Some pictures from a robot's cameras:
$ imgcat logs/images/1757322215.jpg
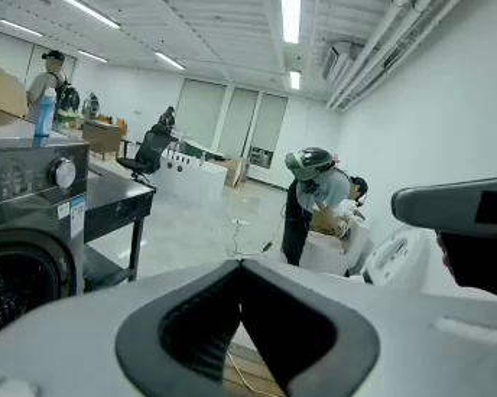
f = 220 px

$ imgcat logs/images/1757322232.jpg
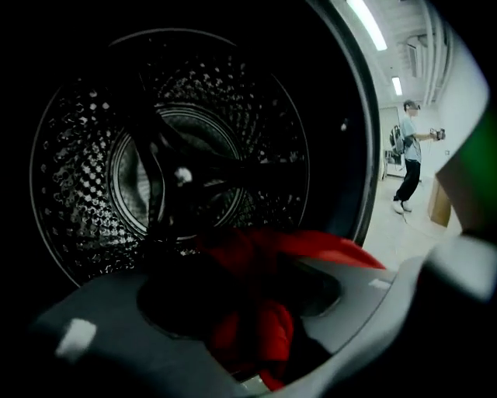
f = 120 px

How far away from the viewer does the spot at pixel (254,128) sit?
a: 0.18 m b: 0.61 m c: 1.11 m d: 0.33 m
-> d
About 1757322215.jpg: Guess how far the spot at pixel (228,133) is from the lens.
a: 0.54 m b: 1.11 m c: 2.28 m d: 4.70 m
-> d
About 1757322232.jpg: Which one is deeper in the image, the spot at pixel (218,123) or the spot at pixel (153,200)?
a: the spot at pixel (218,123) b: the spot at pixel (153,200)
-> a
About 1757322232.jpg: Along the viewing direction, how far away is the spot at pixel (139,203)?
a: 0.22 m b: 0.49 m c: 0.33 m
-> c
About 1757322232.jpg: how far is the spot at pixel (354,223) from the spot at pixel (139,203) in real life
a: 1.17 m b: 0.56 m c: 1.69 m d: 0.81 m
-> b
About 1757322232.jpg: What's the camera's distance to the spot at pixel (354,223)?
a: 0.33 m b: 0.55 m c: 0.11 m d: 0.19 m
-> c
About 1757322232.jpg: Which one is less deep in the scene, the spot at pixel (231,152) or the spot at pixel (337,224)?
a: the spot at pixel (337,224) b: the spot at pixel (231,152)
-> a
